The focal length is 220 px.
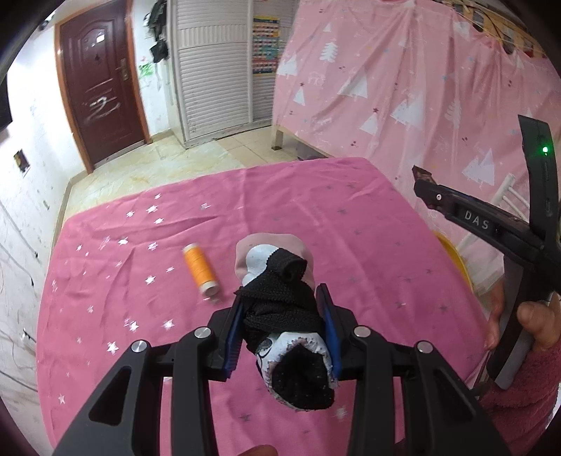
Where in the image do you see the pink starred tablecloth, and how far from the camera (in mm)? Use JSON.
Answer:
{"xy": [140, 274], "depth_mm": 196}

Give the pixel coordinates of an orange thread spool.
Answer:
[201, 268]

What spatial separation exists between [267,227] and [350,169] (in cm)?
19.5

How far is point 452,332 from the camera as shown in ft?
0.544

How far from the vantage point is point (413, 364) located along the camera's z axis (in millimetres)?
57

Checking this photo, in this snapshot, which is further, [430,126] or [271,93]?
[271,93]

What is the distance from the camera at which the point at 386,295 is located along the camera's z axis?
19.9cm

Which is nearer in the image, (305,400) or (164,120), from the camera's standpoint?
(305,400)

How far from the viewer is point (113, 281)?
18.6 centimetres

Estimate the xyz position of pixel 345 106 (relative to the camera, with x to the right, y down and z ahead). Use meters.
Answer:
(0.402, -0.835, 1.131)

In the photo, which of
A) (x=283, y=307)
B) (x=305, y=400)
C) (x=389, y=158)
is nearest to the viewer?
(x=305, y=400)

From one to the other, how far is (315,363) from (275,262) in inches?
1.97

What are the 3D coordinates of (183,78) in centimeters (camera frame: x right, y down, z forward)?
(-85.4, -139.5, 134.6)

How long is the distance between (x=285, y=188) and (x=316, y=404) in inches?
10.52

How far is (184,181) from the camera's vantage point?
0.301m

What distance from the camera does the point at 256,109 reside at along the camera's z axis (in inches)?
80.30

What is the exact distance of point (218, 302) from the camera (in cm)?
18.7

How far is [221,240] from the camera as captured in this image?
233mm

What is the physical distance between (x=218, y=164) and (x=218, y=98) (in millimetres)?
728
